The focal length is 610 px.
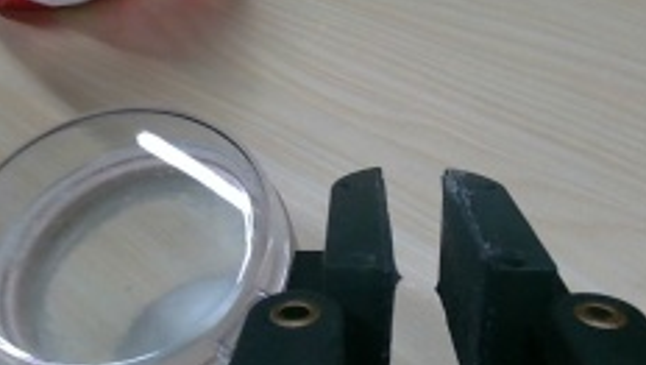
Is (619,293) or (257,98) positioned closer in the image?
(619,293)

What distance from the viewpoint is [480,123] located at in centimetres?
29.2

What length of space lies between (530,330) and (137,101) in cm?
29.6

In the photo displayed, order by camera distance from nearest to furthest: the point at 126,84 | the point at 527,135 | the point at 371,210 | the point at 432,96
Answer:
1. the point at 371,210
2. the point at 527,135
3. the point at 432,96
4. the point at 126,84

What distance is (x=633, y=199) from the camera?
255 millimetres

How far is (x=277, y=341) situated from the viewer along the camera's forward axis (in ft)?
0.207

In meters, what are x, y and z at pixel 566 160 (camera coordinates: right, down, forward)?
(0.112, -0.010, 0.272)

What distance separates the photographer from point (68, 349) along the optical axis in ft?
0.811

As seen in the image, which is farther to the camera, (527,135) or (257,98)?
(257,98)

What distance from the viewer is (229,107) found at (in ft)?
1.051

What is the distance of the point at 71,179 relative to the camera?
170mm

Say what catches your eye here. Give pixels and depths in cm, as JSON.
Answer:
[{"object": "mug", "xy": [118, 252], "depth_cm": 27.3}]

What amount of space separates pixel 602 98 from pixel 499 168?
2.76 inches

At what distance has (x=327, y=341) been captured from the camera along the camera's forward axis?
63 mm

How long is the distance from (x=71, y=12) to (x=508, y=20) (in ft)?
0.888

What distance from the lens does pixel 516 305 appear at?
7.1 cm

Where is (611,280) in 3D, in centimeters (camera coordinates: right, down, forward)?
(11.5, 3.9, 23.3)

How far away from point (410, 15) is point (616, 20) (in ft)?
0.378
